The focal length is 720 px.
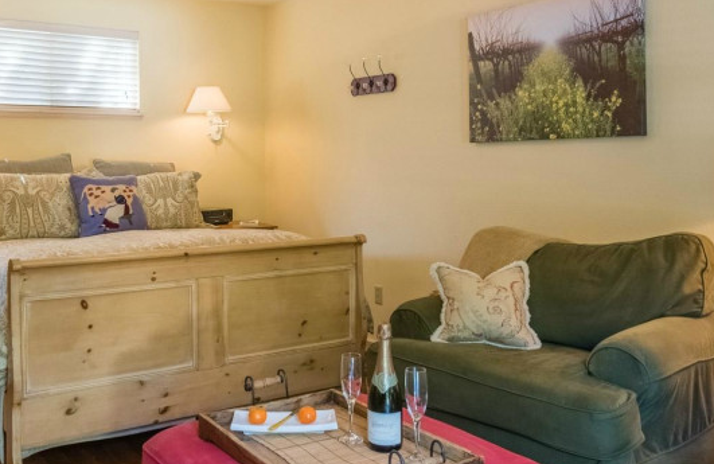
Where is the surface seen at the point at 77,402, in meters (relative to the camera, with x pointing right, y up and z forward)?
(-1.01, -0.62, 2.55)

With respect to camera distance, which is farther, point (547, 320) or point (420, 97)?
point (420, 97)

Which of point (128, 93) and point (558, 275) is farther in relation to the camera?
point (128, 93)

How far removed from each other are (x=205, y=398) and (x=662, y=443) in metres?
1.63

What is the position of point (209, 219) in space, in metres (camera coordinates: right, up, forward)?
(-1.03, 0.08, 4.94)

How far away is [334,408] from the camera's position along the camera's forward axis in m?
2.12

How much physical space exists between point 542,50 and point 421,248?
1293 mm

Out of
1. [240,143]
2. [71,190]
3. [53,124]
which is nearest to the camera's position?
[71,190]

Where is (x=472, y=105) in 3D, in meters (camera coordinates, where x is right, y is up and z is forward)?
(0.60, 0.66, 3.83)

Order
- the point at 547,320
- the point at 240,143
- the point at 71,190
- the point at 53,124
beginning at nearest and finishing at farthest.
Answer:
the point at 547,320, the point at 71,190, the point at 53,124, the point at 240,143

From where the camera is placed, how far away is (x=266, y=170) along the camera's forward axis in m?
5.47

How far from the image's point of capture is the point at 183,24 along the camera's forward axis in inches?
195

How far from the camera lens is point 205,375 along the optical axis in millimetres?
2873

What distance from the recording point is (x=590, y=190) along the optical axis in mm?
3364

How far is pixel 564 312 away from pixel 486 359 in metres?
0.47

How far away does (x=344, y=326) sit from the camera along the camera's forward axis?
335 centimetres

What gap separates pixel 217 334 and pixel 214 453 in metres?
1.07

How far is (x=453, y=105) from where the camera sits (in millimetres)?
3968

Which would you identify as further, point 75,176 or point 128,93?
point 128,93

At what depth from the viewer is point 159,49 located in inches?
191

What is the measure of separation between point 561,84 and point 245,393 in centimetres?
200

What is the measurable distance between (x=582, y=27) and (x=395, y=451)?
2286 millimetres

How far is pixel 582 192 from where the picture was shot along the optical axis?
3.40 m
